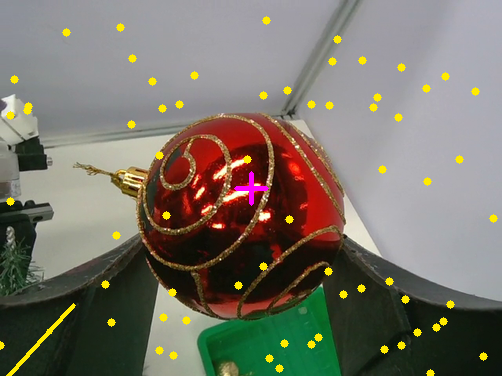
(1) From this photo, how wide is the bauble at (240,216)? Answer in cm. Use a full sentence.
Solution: Width-wise, the bauble at (240,216) comes in at 6.8 cm.
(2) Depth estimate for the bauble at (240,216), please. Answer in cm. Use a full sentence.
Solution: The depth of the bauble at (240,216) is 8.6 cm.
